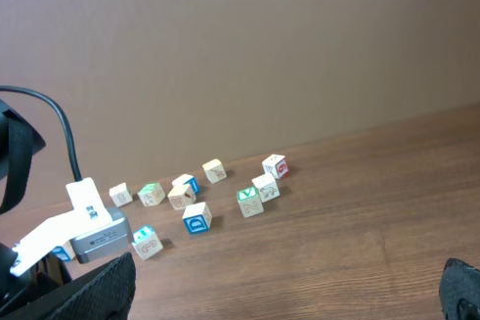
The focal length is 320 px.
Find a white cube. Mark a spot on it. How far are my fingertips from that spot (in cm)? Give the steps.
Where the fingertips would meet: at (287, 273), depth: about 9.5 cm
White cube: at (147, 242), depth: about 42.5 cm
Ahead = object depth - fingertip depth = 42.5 - 9.5 = 33.0 cm
Right of the fingertips: about -19.0 cm
Down from the fingertips: about 8.0 cm
Distance = sqrt(ahead^2 + right^2 + down^2) = sqrt(33.0^2 + (-19.0)^2 + 8.0^2) = 38.9 cm
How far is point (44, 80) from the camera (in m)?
0.580
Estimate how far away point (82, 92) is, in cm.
59.0
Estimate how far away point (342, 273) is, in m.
0.323
